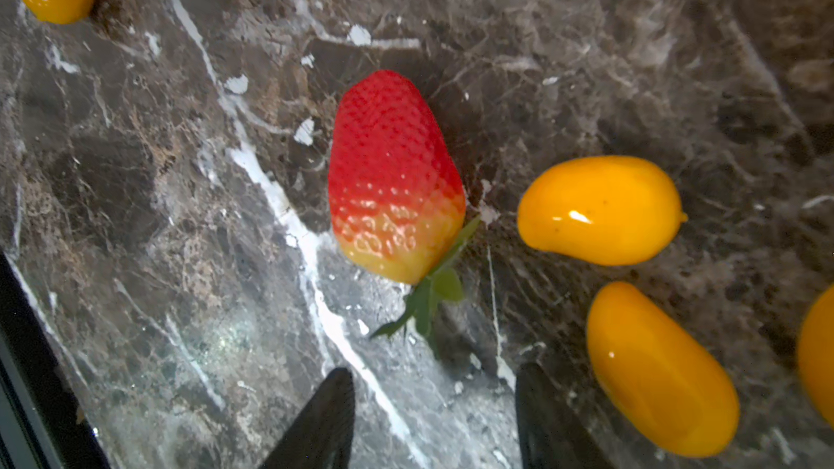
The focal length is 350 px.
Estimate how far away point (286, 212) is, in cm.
13.9
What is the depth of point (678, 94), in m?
0.097
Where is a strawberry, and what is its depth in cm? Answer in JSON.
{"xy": [395, 187], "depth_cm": 9.1}
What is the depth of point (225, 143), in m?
0.149
